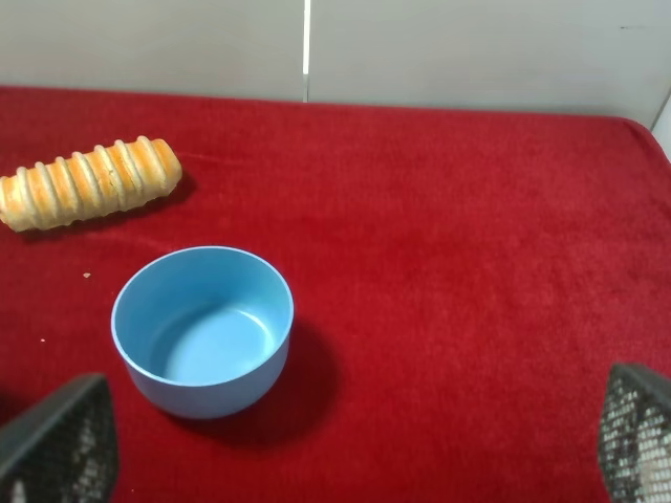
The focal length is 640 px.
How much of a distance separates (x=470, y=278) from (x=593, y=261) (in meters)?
0.109

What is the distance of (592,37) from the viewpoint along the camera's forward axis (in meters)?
0.641

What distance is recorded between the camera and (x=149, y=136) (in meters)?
0.610

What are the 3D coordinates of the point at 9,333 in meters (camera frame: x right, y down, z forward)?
(-0.225, 0.056, 0.444)

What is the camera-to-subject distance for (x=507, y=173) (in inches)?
23.82

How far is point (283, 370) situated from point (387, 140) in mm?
285

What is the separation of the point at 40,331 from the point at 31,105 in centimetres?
28.8

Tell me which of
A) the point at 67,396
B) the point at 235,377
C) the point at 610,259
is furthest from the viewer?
the point at 610,259

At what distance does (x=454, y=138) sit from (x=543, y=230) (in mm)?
141

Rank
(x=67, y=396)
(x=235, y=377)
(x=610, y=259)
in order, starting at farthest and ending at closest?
(x=610, y=259), (x=235, y=377), (x=67, y=396)

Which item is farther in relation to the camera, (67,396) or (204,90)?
(204,90)

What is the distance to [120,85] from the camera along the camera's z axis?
0.670 metres

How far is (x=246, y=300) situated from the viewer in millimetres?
460

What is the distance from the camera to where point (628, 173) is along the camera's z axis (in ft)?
2.025

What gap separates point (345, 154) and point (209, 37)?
0.182 metres

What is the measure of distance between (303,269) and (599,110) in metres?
0.403

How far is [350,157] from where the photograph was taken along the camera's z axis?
60.7 centimetres

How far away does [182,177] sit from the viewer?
1.872 feet

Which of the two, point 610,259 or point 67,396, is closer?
point 67,396

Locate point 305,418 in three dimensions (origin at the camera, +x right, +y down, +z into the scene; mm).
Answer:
(-21, 107, 412)

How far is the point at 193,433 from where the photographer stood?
400 millimetres

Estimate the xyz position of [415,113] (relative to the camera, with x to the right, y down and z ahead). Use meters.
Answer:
(0.081, -0.145, 0.664)

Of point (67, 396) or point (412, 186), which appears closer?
point (67, 396)
